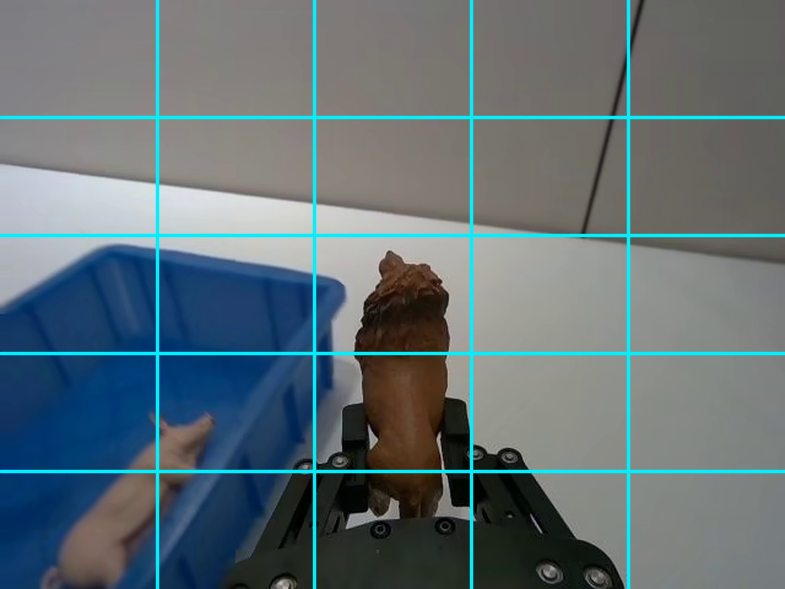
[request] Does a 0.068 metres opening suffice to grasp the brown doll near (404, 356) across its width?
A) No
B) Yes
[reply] B
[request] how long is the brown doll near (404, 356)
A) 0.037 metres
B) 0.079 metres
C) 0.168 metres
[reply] B
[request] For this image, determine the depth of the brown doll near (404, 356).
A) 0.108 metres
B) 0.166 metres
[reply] B
